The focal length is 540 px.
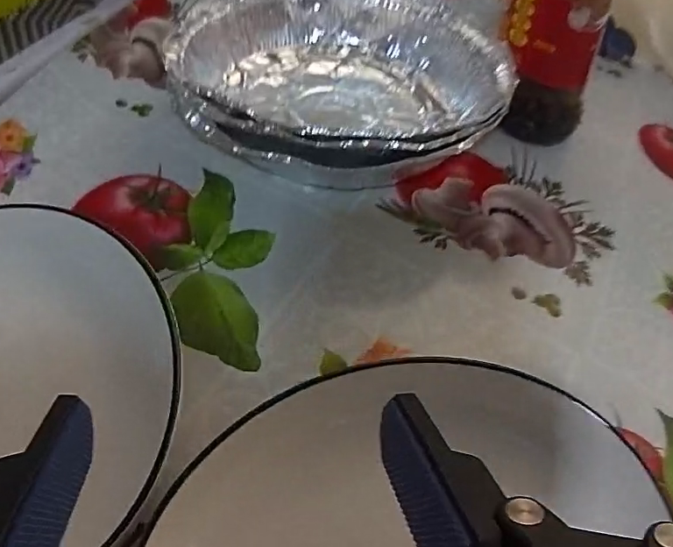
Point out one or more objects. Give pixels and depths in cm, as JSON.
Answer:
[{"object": "red-lidded jar", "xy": [558, 17], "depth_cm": 23.8}]

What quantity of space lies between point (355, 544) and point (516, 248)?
15.4 centimetres

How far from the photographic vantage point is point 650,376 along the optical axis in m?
0.21

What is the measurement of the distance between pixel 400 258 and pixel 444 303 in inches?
1.16

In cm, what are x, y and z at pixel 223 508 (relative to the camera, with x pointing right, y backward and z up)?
(-3.1, -14.9, -7.1)

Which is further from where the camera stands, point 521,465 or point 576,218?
point 576,218

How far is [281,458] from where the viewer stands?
161 mm

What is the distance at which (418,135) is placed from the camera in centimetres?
20.4

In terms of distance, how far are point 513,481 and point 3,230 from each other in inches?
9.12

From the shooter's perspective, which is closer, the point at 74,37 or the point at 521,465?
the point at 521,465

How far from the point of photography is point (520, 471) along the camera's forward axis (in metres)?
0.17

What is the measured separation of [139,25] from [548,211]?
0.897ft

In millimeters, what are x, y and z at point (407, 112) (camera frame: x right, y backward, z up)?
(43, -298, 91)

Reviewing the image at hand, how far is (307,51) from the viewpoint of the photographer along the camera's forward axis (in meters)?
0.32

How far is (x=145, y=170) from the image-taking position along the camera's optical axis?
10.47 inches

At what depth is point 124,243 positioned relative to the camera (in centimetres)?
19.7

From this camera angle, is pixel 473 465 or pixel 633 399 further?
pixel 633 399

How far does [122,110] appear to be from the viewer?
0.973ft
